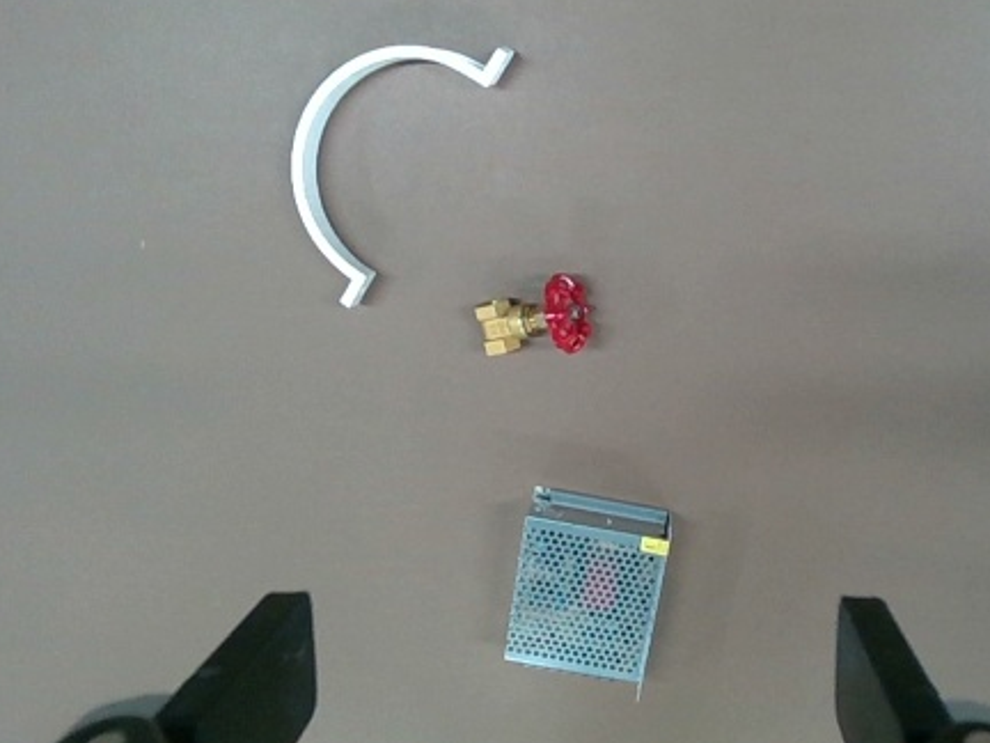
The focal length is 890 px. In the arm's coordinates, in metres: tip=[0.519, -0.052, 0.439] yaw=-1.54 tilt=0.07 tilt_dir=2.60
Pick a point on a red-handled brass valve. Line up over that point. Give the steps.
Red-handled brass valve: pixel (509, 322)
Going straight down, the gripper lands at: (640, 306)
Error right in the image: about -0.085 m
Error up in the image: about -0.006 m
Image right, in the arm's axes = (cos(yaw), sin(yaw)) = (cos(-1.54), sin(-1.54)) = (0.031, -1.000)
Image up, in the arm's axes = (-sin(yaw), cos(yaw)) = (1.000, 0.031)
Move = error right * image right + error up * image up = -0.085 * (0.031, -1.000) + (-0.006) * (1.000, 0.031) = (-0.009, 0.085) m
Goal = tip + move = (0.519, -0.052) + (-0.009, 0.085) = (0.510, 0.033) m
Length of the move = sqrt((-0.009)^2 + 0.085^2) = 0.085 m
Lined up before the move (within 0.02 m)? 0.085 >= 0.02, so no
